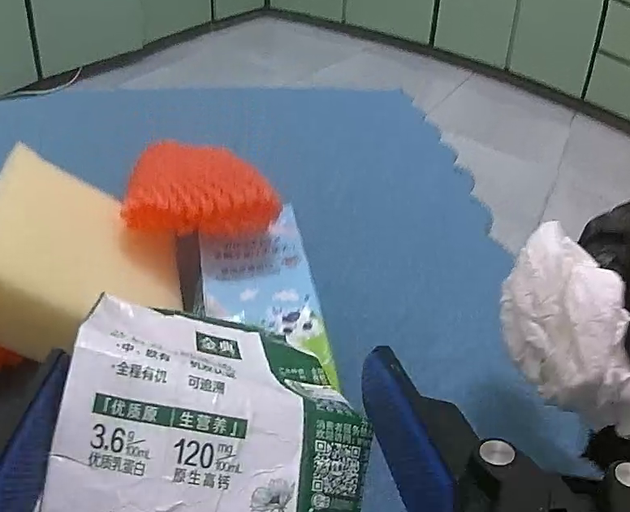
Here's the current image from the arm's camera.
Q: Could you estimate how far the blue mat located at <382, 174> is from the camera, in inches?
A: Looks like 13.2 inches.
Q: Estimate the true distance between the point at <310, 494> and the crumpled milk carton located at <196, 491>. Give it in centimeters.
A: The distance is about 2.5 centimeters.
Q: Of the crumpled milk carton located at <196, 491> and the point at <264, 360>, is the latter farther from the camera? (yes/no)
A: yes
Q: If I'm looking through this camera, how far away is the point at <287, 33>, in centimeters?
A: The point at <287, 33> sits about 216.0 centimeters away.
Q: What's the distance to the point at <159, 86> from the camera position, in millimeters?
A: I'd say 1620 millimeters.
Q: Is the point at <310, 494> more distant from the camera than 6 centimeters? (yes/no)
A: yes
